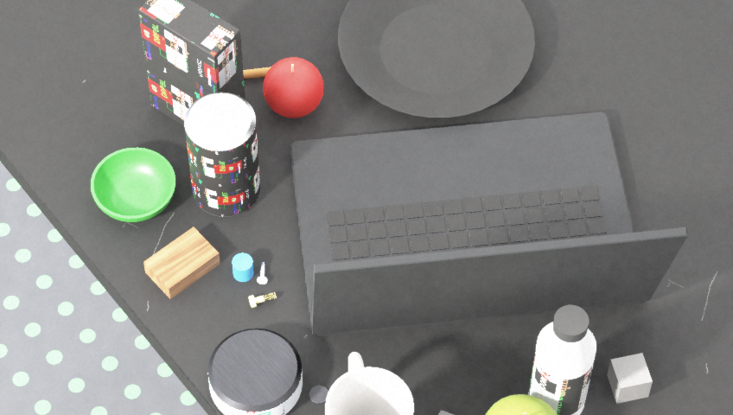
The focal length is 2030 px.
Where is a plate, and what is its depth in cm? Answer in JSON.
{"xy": [436, 52], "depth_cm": 206.2}
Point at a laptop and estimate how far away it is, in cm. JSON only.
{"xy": [470, 210], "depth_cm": 195.0}
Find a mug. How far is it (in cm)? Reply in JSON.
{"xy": [368, 392], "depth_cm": 177.9}
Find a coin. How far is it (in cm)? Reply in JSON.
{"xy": [318, 394], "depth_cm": 185.4}
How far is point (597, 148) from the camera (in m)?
1.991
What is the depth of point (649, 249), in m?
1.743
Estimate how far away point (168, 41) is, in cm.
190.4
